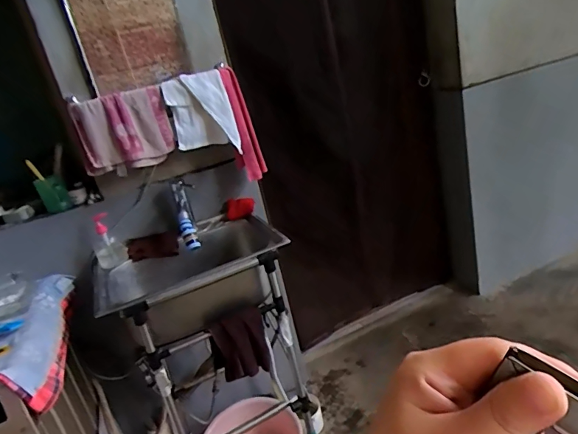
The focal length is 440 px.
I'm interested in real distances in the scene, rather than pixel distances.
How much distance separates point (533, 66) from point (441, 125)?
0.688 metres

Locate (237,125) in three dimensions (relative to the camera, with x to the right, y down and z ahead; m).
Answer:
(-0.173, -0.305, 1.449)

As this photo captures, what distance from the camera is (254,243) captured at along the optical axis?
153.8 centimetres

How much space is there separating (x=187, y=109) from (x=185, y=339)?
708 millimetres

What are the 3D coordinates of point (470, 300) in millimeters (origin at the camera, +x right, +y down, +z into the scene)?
(975, 445, 2336)

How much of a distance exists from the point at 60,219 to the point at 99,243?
0.177 m

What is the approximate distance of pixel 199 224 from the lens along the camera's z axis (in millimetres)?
1589

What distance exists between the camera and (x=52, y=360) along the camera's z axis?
3.375ft

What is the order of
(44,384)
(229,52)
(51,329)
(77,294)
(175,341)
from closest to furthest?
(44,384) → (51,329) → (175,341) → (77,294) → (229,52)

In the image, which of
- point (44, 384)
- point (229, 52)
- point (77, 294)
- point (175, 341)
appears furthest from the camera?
point (229, 52)

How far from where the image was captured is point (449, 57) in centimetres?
201.8

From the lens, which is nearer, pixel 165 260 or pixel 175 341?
pixel 175 341

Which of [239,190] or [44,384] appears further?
[239,190]

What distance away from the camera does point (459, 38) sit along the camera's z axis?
1971 millimetres

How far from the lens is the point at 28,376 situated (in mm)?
943

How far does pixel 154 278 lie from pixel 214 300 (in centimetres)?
38.8

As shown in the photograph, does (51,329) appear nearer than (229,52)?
Yes

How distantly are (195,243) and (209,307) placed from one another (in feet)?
0.677

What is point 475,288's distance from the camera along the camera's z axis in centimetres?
244.0

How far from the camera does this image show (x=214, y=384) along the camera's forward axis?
166.2cm

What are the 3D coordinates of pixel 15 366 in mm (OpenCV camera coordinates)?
(-593, 323, 942)

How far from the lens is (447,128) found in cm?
215.1

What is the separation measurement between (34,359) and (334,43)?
161.3cm
